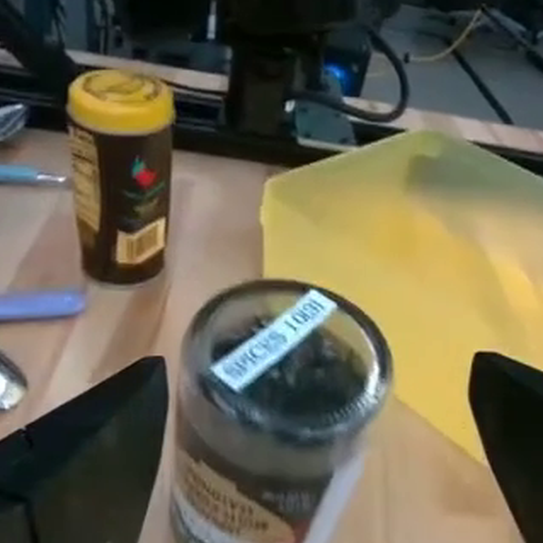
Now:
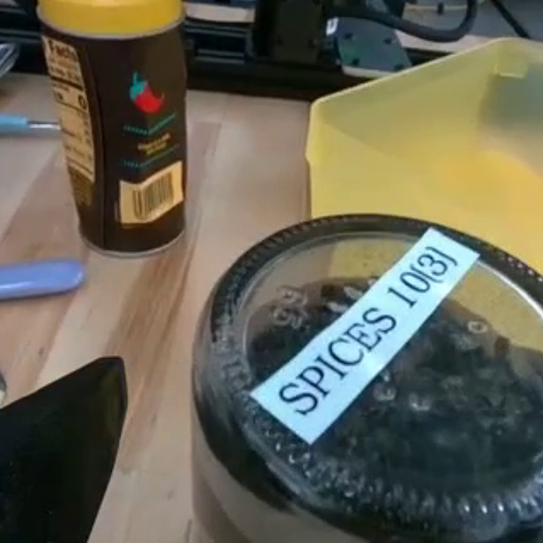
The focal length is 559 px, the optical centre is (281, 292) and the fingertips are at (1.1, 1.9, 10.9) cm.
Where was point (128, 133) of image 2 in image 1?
[128, 198]
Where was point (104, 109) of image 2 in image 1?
[111, 180]
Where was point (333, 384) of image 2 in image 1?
[249, 366]
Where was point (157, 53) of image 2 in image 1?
[154, 144]
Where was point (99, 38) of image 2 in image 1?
[112, 133]
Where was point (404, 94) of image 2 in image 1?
[340, 172]
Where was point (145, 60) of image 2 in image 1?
[145, 149]
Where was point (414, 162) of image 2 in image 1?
[349, 221]
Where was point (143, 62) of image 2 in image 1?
[143, 149]
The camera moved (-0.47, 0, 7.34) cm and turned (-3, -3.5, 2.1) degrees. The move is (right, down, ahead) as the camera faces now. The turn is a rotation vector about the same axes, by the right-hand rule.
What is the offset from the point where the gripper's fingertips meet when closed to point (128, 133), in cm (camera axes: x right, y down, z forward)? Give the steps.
Same point in image 1: (128, 198)
Lens distortion: small
With the camera's turn undone = (128, 198) rotated by (3, 3.5, -2.1) degrees = (159, 174)
Disparity in y = 174 - 133 = 41 px
Pixels from centre = 174 - 292 = -118 px
Depth = (focal length * move down - pixels from centre * move ahead) / disparity = (559 * 0 - (-118) * 7.34) / 41 = (0 - (-866.12)) / 41 = 866.12 / 41 = 21.1 cm
Right of the camera = (x - centre x) * depth / focal length = (128 - 281) * 21.1 / 559 = -5.8 cm
Down from the camera = (y - centre y) * depth / focal length = (133 - 292) * 21.1 / 559 = -6.0 cm
Offset = (right, down, depth) - fingertips = (-5.8, -6.0, 21.1) - (1.1, 1.9, 10.9) = (-6.9, -7.9, 10.2) cm
Is that point where the fingertips would close? no
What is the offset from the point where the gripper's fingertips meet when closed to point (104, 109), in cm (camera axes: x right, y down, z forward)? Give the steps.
Same point in image 1: (111, 180)
Lens distortion: small
With the camera's turn undone = (111, 180) rotated by (3, 3.5, -2.1) degrees = (141, 157)
Disparity in y = 157 - 109 = 48 px
Pixels from centre = 157 - 292 = -135 px
Depth = (focal length * move down - pixels from centre * move ahead) / disparity = (559 * 0 - (-135) * 7.34) / 48 = (0 - (-990.9)) / 48 = 990.9 / 48 = 20.6 cm
Right of the camera = (x - centre x) * depth / focal length = (104 - 281) * 20.6 / 559 = -6.5 cm
Down from the camera = (y - centre y) * depth / focal length = (109 - 292) * 20.6 / 559 = -6.7 cm
Offset = (right, down, depth) - fingertips = (-6.5, -6.7, 20.6) - (1.1, 1.9, 10.9) = (-7.6, -8.6, 9.7) cm
Is that point where the fingertips would close? no
